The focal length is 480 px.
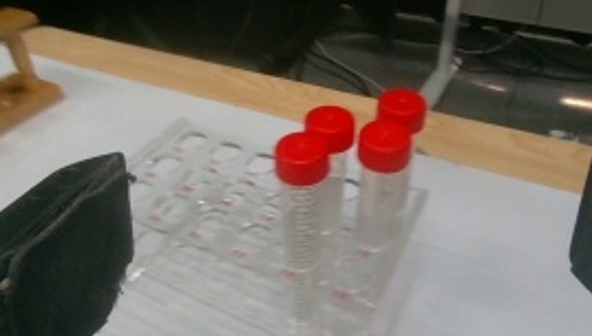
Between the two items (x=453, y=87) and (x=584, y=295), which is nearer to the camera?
(x=584, y=295)

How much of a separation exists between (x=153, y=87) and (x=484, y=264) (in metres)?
0.34

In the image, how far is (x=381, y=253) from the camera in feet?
0.69

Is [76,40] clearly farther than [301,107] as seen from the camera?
Yes

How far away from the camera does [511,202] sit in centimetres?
33.2

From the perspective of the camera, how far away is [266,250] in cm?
21.6

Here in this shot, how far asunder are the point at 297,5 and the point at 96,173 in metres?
1.83

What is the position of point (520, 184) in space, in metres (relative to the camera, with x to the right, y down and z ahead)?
(0.162, 0.012, 0.344)

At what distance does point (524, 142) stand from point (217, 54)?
4.589ft

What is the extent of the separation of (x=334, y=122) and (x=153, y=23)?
157.4 centimetres

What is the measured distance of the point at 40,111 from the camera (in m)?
0.45

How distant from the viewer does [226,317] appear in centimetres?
26.9

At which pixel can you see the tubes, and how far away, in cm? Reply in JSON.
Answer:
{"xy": [385, 151], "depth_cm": 17.6}

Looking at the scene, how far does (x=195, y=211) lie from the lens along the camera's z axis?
9.32 inches

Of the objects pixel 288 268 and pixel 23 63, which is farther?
pixel 23 63

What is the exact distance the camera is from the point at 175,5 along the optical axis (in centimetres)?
156.5

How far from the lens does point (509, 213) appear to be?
0.32 meters

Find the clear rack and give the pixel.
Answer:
[210, 204]

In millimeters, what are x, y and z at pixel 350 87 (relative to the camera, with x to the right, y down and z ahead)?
(193, -289, 1702)
